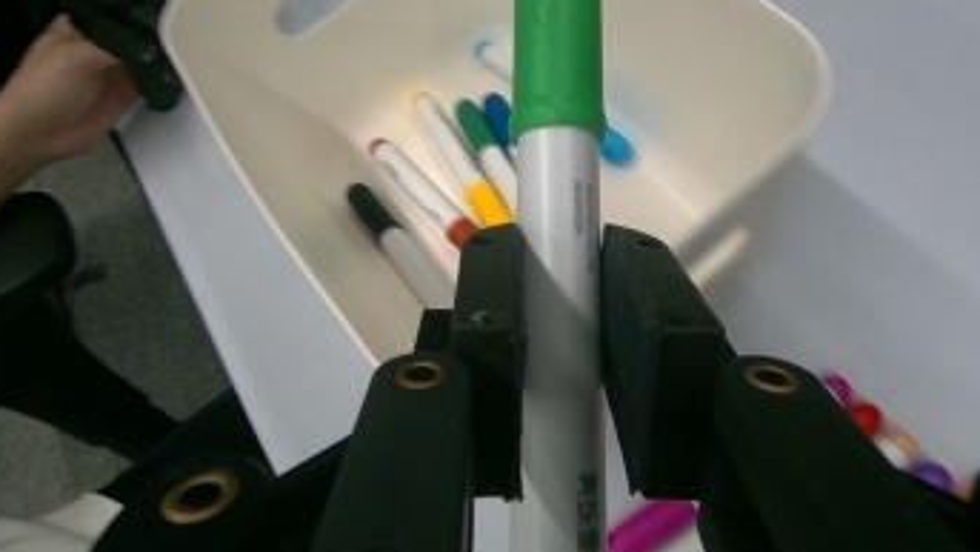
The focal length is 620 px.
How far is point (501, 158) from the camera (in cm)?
36.2
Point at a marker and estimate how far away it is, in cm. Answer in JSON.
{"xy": [555, 101], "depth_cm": 10.0}
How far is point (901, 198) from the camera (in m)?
0.32
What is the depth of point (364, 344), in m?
0.19
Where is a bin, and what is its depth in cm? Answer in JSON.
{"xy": [761, 64], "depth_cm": 23.9}
